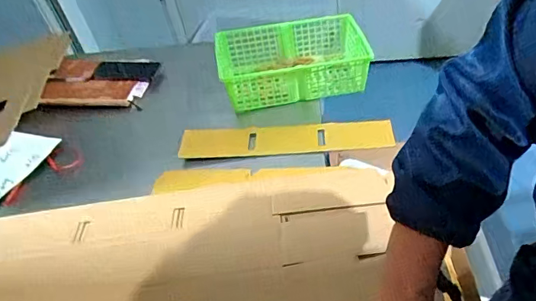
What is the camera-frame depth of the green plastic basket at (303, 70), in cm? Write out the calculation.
Edge pixels: (218, 75), (371, 47)
True size across the line of sight ≈ 36.6 cm
Apparent size = √((371 - 218)² + (75 - 47)²) = 156 px
Focal length ≈ 430 px
Depth = focal length · true size / apparent size = 430 · 36.6 / 156 = 100.9 cm
